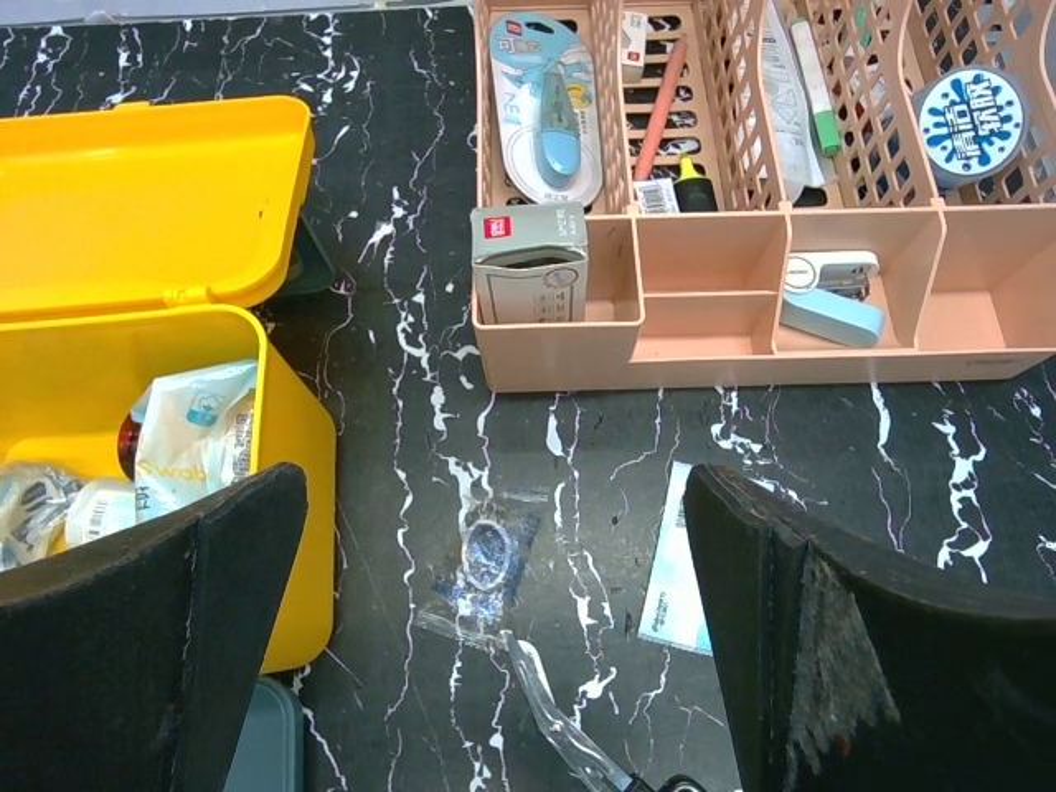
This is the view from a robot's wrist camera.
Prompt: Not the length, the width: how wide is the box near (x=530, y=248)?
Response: 5.3 cm or so.

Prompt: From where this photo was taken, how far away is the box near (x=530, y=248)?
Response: That's 29.6 cm.

